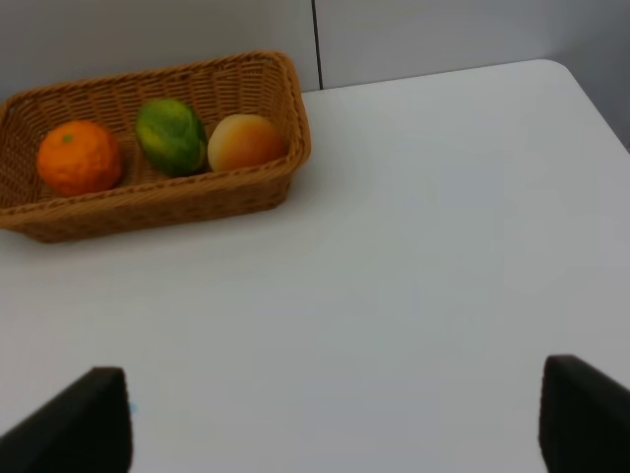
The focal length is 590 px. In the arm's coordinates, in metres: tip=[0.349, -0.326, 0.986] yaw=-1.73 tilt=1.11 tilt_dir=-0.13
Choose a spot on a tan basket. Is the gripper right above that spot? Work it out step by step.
Tan basket: pixel (158, 211)
Going straight down, the gripper lands: below the picture
Offset right in the picture ≈ -0.159 m
Offset up in the picture ≈ 0.312 m
Picture right, in the arm's axes = (cos(yaw), sin(yaw)) = (cos(-1.73), sin(-1.73)) = (-0.159, -0.987)
Picture up, in the arm's axes = (-sin(yaw), cos(yaw)) = (0.987, -0.159)
Move = offset right · picture right + offset up · picture up = -0.159 · (-0.159, -0.987) + 0.312 · (0.987, -0.159) = (0.333, 0.107) m
New position = tip + move = (0.349, -0.326) + (0.333, 0.107) = (0.682, -0.219) m
Length of the move = √(0.333² + 0.107²) = 0.350 m
Lined up (within 0.02 m)? 0.350 ≥ 0.02, so no
